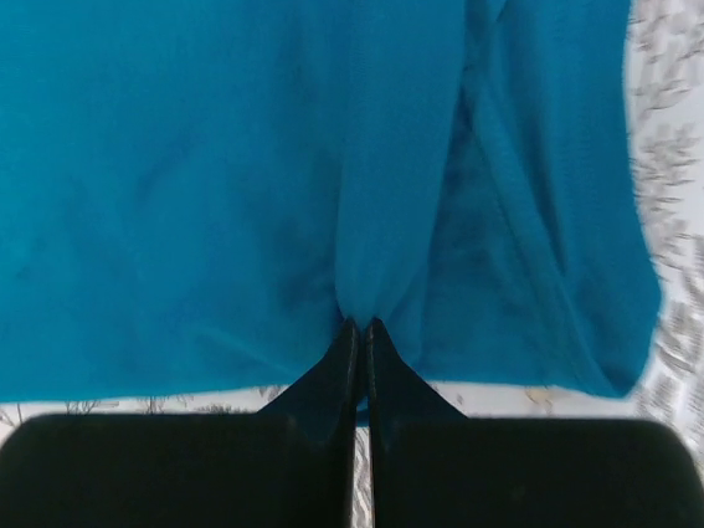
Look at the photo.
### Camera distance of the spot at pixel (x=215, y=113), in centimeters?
14.7 centimeters from the camera.

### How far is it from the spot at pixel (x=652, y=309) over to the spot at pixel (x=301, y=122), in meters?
I get 0.127 meters.

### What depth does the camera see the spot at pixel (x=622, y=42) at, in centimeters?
Maybe 13.7 centimeters.

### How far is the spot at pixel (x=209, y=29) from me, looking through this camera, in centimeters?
The depth is 14.0 centimeters.

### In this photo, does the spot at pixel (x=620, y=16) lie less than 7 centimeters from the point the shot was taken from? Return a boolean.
False

